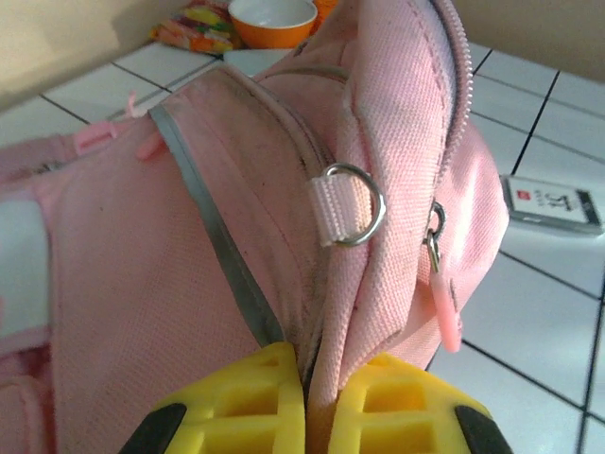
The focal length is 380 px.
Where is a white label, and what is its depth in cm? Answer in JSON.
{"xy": [534, 198], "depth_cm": 35.6}
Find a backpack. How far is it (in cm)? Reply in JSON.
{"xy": [345, 174], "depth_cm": 7.0}
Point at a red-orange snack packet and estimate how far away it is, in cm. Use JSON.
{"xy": [200, 27], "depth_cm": 50.6}
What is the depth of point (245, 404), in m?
0.07
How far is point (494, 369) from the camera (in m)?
0.26
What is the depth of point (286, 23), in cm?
52.5
